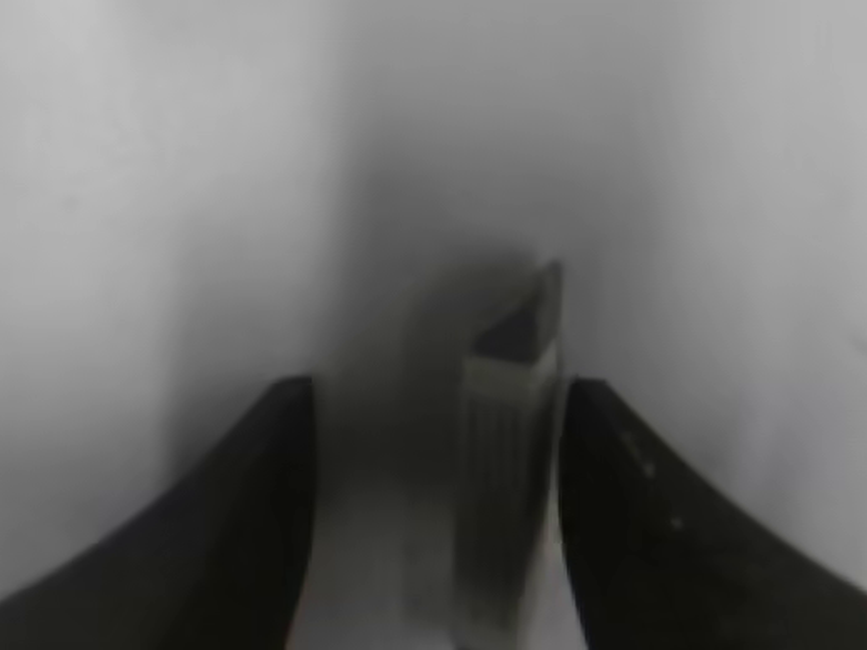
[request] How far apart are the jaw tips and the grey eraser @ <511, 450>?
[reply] Looks like 0.018 meters.
